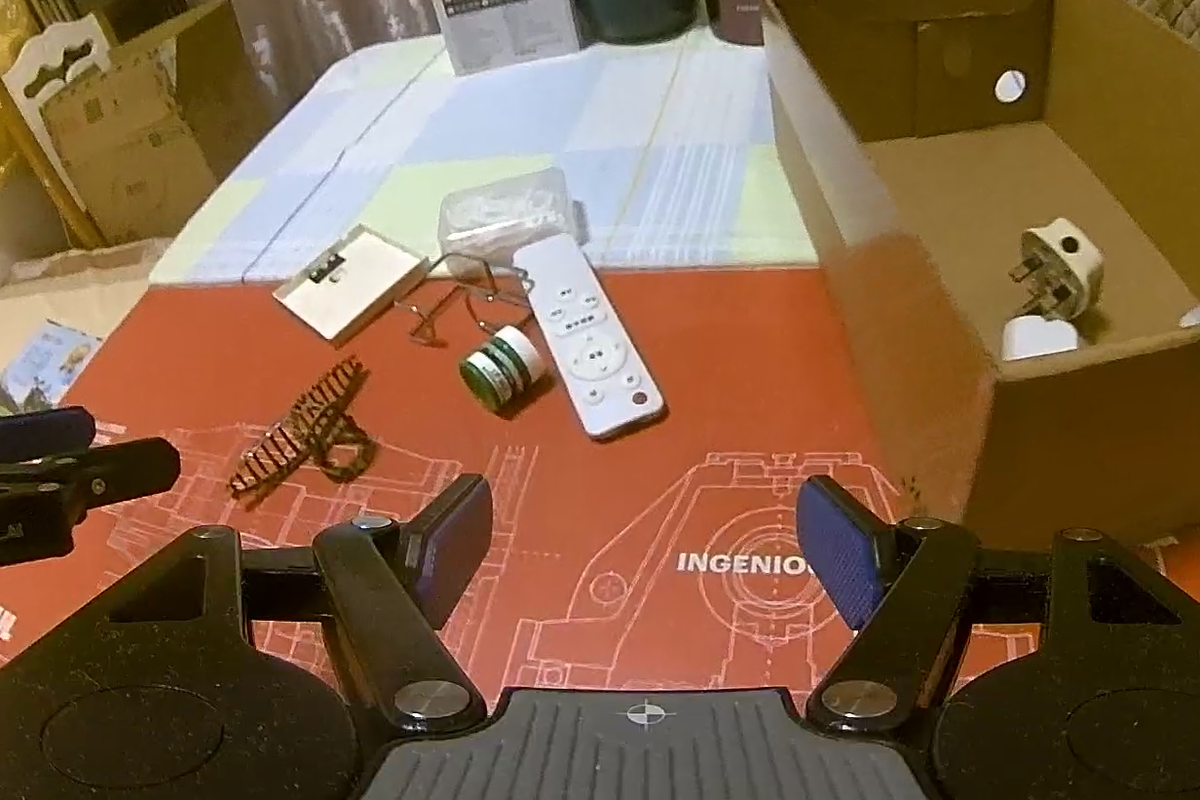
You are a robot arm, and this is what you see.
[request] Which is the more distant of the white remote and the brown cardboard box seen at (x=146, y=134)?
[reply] the brown cardboard box
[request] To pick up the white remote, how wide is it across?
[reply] 3.9 cm
